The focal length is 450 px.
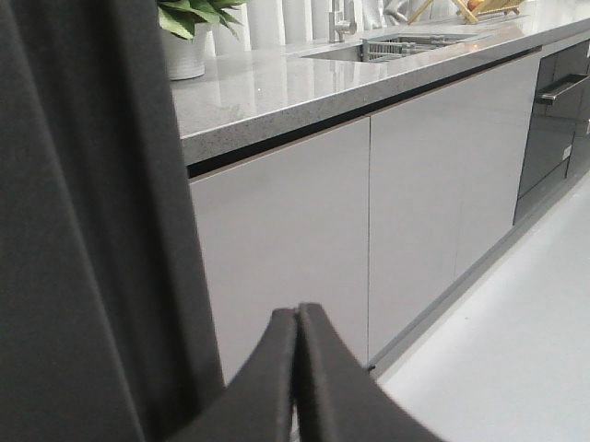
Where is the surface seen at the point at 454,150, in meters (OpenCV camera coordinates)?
(0.435, -0.170, 1.261)

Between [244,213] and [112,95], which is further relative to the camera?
[244,213]

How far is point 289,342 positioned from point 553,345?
144.3 centimetres

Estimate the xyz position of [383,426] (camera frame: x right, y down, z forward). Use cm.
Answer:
(1.2, 3.1, 6.6)

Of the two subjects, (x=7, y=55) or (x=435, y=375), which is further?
(x=435, y=375)

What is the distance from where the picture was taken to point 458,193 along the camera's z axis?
1344mm

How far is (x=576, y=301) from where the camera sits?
145.9 cm

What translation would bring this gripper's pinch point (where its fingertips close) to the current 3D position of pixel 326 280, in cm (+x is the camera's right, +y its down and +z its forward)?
(6.0, 11.6, 85.2)

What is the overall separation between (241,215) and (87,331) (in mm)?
606

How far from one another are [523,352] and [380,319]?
1.475 feet

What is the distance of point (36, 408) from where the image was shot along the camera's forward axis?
142 mm

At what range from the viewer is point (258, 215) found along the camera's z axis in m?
0.777

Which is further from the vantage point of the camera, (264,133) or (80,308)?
(264,133)

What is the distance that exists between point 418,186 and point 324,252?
36.8 centimetres

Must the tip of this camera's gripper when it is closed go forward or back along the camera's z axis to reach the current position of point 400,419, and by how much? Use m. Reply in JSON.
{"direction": "back", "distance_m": 0.049}

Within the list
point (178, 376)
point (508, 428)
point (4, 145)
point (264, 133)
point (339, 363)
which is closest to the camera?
point (339, 363)

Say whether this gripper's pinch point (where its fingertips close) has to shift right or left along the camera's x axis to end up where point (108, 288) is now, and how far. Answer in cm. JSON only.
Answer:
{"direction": "left", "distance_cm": 6.3}

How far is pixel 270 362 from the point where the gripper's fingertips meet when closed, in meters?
0.033

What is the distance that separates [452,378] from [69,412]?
124.9cm

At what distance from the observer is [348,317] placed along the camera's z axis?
3.476 ft

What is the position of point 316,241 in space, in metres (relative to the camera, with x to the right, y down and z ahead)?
(0.037, 0.061, 0.916)

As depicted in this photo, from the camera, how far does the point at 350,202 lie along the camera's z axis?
96.7 cm

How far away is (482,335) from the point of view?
4.474 feet

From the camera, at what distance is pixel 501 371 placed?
122.9cm

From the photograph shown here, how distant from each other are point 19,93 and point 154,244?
6.0cm

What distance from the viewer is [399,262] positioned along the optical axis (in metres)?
1.181

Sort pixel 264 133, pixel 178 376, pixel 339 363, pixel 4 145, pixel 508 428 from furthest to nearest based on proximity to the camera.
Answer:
1. pixel 508 428
2. pixel 264 133
3. pixel 178 376
4. pixel 4 145
5. pixel 339 363
